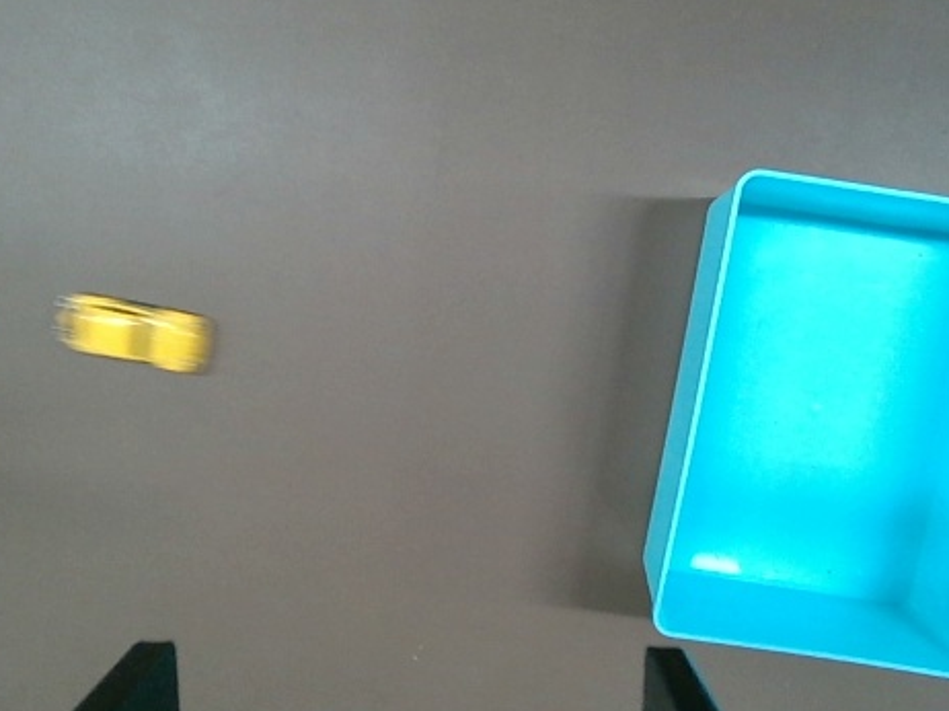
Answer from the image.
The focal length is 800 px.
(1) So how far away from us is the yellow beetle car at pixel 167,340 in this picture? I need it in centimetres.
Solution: 63.4
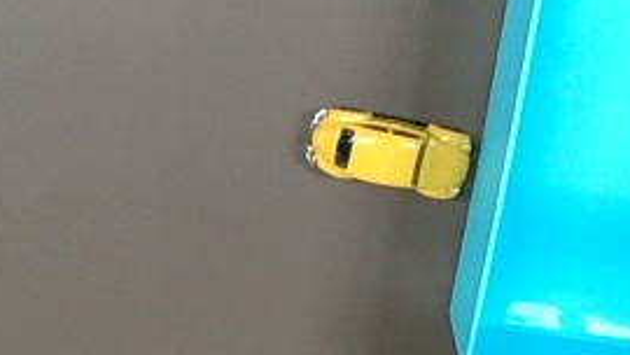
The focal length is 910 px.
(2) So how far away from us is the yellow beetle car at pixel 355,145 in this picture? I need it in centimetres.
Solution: 58.8
